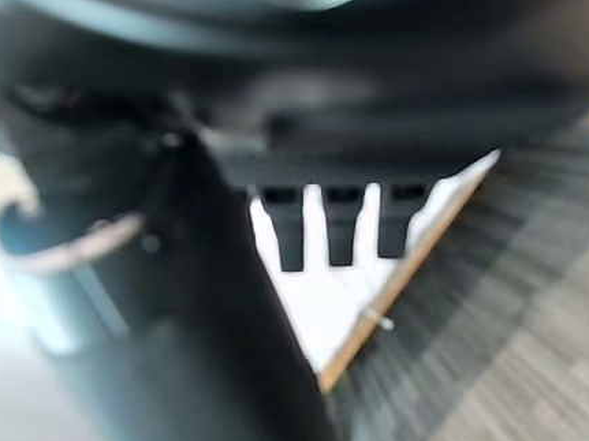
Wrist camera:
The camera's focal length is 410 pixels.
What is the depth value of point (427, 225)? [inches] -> Maybe 30.9 in.
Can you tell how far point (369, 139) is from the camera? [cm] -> About 6.8 cm.
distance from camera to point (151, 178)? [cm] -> I'd estimate 7.0 cm.
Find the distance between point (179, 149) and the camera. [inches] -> Point (179, 149) sits about 2.8 in away.
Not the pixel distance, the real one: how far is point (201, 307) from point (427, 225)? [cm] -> About 76.5 cm.
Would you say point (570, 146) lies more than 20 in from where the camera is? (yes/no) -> Yes.
